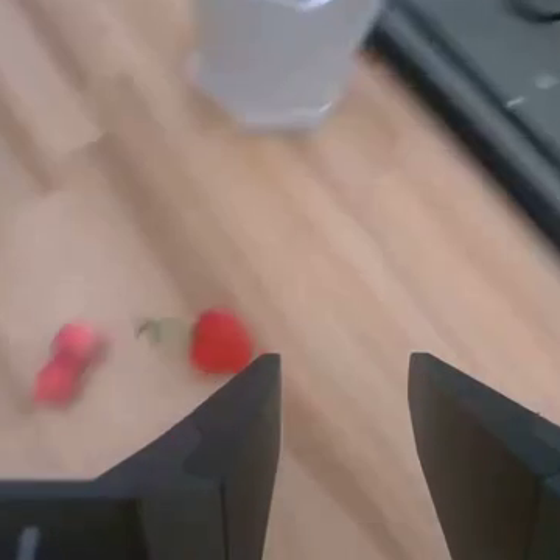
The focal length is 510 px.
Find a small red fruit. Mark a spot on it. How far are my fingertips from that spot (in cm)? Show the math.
Where the fingertips would meet: at (353, 369), depth ≈ 10.9 cm
Small red fruit: at (220, 335), depth ≈ 31.5 cm
Forward = object depth - fingertip depth = 31.5 - 10.9 = 20.6 cm
Right of the fingertips ≈ -6.3 cm
Down from the fingertips ≈ 1.4 cm
Straight-line distance = √(forward² + right² + down²) = √(20.6² + (-6.3)² + 1.4²) = 21.6 cm
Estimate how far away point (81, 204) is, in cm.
36.5
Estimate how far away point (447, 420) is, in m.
0.085
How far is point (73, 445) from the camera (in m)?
0.305
